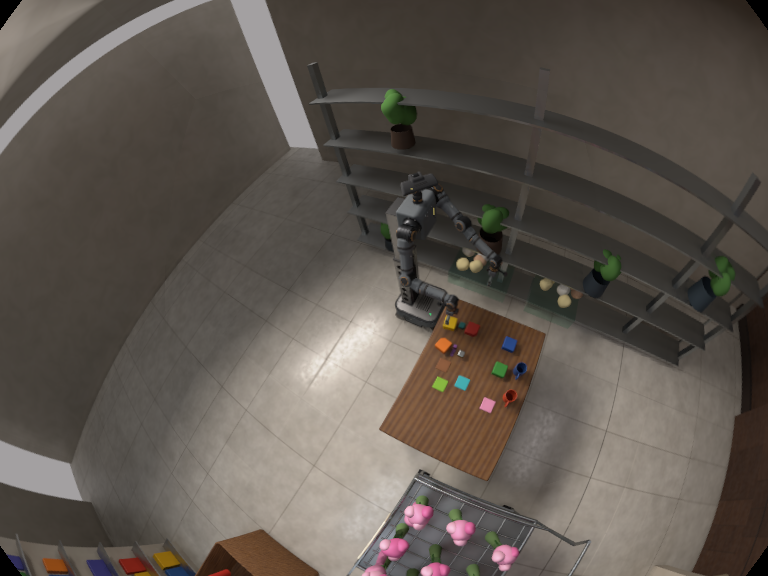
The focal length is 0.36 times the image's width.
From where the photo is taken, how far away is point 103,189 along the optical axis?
2.484 m

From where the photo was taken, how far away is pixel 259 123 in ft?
15.083

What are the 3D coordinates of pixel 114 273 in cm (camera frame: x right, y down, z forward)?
(-448.0, -24.1, 308.7)

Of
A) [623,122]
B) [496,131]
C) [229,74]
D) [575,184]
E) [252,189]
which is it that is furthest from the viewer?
[252,189]

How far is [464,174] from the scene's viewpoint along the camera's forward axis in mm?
3723

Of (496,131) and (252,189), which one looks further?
(252,189)

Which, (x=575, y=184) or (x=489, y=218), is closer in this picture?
(x=575, y=184)

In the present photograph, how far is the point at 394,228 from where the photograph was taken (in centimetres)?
187.6

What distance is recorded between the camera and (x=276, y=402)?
2.652 meters

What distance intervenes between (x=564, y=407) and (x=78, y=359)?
278.06 inches

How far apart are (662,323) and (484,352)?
6.554 feet

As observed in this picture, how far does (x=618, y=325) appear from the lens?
7.456ft

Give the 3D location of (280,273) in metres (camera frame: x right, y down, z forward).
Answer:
(-1.401, -0.196, 3.595)

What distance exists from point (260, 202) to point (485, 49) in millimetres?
4345

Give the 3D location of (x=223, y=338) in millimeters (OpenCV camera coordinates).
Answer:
(-2100, 661, 3193)

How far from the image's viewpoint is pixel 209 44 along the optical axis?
2794 mm

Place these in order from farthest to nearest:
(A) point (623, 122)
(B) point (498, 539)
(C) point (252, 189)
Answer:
(C) point (252, 189)
(A) point (623, 122)
(B) point (498, 539)

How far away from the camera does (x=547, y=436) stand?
2027 mm

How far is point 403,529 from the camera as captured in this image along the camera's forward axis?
130.3 cm

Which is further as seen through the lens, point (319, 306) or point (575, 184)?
point (319, 306)

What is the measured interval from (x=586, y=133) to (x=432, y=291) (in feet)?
4.684

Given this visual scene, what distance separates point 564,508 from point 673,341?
227.5cm

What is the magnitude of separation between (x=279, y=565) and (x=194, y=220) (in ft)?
17.493
